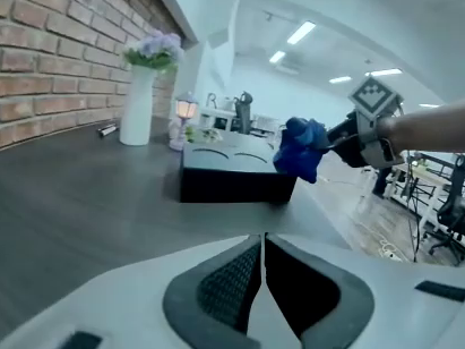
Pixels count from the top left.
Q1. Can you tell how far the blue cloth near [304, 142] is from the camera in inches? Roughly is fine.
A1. The blue cloth near [304, 142] sits 13 inches from the camera.

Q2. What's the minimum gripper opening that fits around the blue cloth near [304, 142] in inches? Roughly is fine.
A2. The breadth of the blue cloth near [304, 142] is about 4 inches.

